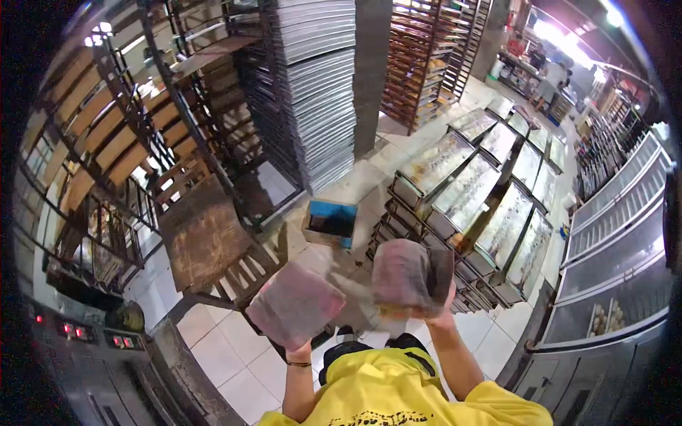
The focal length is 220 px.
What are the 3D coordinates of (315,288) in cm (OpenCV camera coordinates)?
(-5.5, 12.5, 37.0)

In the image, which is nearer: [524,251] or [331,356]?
[524,251]

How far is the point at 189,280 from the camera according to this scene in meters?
0.803

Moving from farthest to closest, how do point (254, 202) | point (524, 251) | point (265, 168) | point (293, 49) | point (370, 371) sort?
point (265, 168) → point (254, 202) → point (293, 49) → point (524, 251) → point (370, 371)

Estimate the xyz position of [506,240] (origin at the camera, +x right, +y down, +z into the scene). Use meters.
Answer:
(0.560, 0.081, 0.614)

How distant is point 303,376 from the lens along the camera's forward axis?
0.386 m

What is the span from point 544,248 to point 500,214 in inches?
10.58

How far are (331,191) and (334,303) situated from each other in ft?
5.315

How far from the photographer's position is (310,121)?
1.185 m

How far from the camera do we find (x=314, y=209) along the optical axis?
1.615 meters

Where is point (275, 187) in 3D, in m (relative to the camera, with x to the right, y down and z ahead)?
(-0.668, -0.292, 1.975)

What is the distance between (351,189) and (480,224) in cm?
130.0

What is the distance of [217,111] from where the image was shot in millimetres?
1420

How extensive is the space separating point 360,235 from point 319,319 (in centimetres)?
129.0

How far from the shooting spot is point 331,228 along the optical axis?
1547 millimetres

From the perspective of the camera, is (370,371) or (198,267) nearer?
(370,371)

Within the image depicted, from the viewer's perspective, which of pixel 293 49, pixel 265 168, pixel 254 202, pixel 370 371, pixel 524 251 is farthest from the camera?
pixel 265 168

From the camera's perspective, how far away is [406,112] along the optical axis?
204.9 cm

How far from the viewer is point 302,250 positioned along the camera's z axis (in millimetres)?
1597

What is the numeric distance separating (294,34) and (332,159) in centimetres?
96.0

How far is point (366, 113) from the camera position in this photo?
171.3 cm

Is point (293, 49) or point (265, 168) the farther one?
point (265, 168)

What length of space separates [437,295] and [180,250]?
1123mm
